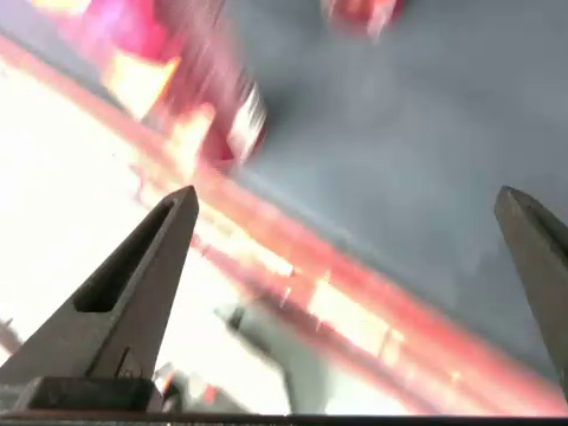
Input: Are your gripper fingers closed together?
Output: No, they're apart.
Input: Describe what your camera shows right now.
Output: The view is badly blurred, with a dark grey surface filling much of the upper right and a reddish band running diagonally across the scene. Blurry red, pink and yellowish shapes sit near the top, and the lower left is very bright. Dark gripper parts show at the left and right edges.
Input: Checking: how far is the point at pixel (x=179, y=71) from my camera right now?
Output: About 19.2 centimetres.
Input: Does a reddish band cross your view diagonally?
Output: Yes, a reddish band runs from the upper left down to the lower right.
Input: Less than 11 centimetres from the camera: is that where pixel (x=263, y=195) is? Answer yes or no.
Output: No.
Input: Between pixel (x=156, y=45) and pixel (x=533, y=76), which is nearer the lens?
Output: Pixel (x=156, y=45).
